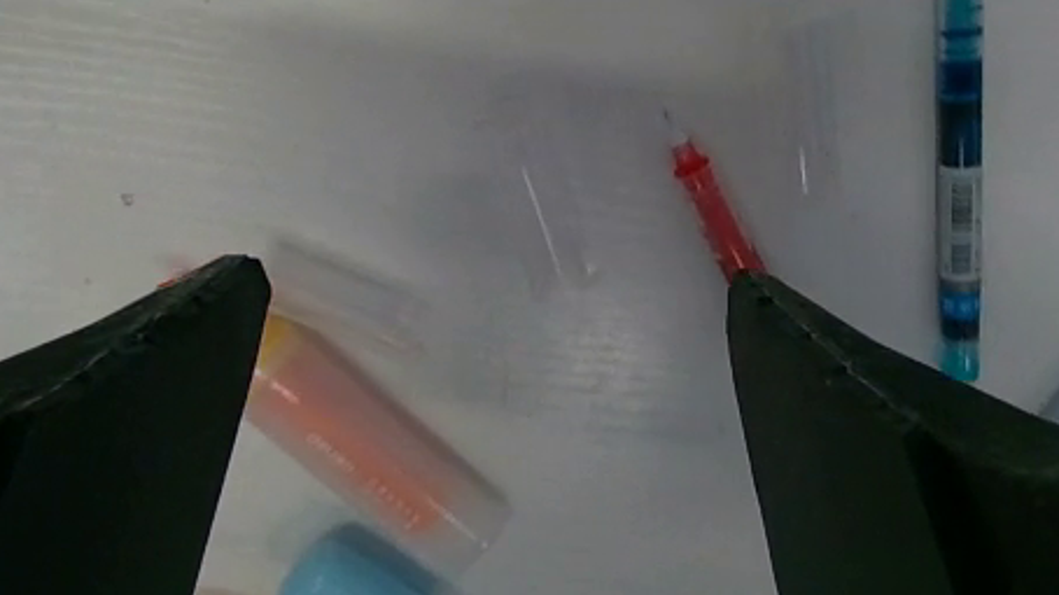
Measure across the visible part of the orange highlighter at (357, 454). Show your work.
True size ≈ 2.5 cm
Endpoints: (329, 487), (400, 406)
Size in pixels = √((400 − 329)² + (487 − 406)²) = 108 px
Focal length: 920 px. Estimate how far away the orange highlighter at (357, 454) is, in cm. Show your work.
Depth = focal length × true size ÷ size in pixels = 920 × 2.5 ÷ 108 = 21.3 cm
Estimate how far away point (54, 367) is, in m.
0.097
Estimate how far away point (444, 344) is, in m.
0.224
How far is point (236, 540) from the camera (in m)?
0.234
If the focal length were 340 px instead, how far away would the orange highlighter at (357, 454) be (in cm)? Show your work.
Depth = focal length × true size ÷ size in pixels = 340 × 2.5 ÷ 108 = 7.9 cm
